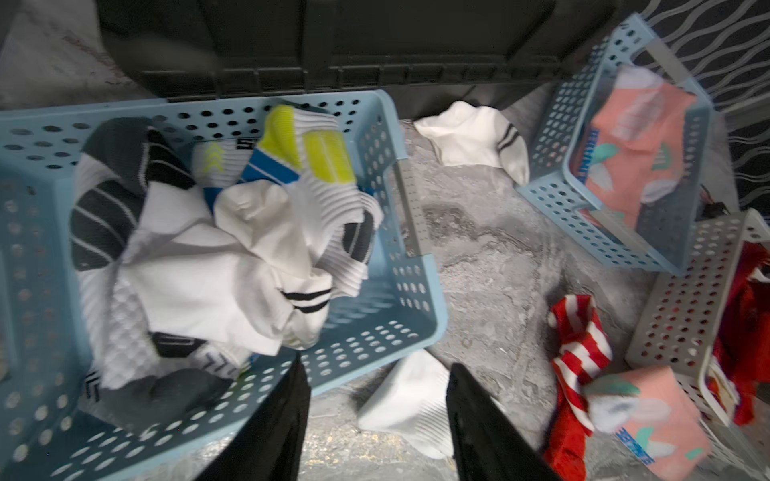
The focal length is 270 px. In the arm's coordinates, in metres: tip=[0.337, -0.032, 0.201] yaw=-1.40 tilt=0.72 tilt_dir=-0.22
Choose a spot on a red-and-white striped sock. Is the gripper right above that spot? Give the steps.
Red-and-white striped sock: at (584, 358)
Going straight down, the gripper lands at: (327, 324)
Error right in the image ~ 0.300 m
Error up in the image ~ -0.050 m
Image right, in the arm's axes = (cos(yaw), sin(yaw)) = (cos(-1.40), sin(-1.40)) = (0.170, -0.985)
Image up, in the arm's axes = (-sin(yaw), cos(yaw)) = (0.985, 0.170)
Move = error right * image right + error up * image up = 0.300 * (0.170, -0.985) + (-0.050) * (0.985, 0.170) = (0.002, -0.304) m
Goal = tip + move = (0.337, -0.032) + (0.002, -0.304) = (0.339, -0.336) m
Distance to move = sqrt(0.002**2 + (-0.304)**2) = 0.304 m
Lined up (within 0.02 m)? 0.304 >= 0.02, so no
